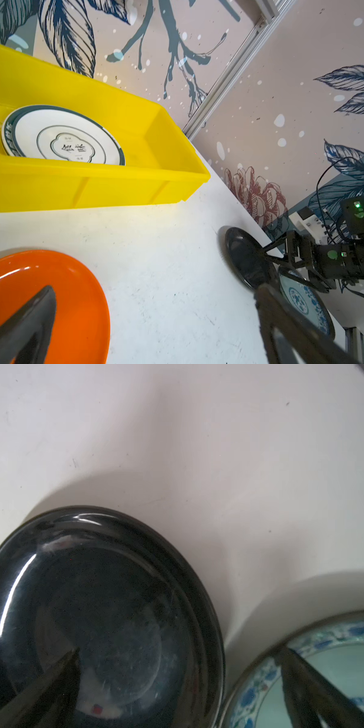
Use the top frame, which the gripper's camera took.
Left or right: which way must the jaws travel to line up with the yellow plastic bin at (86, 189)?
left
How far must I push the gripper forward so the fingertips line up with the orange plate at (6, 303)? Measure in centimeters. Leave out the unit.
6.5
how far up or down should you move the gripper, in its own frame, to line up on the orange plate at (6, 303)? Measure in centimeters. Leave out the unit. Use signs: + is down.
10.5
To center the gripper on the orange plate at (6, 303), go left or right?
left
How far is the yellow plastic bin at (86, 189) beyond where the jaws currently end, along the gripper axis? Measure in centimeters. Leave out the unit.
18.5
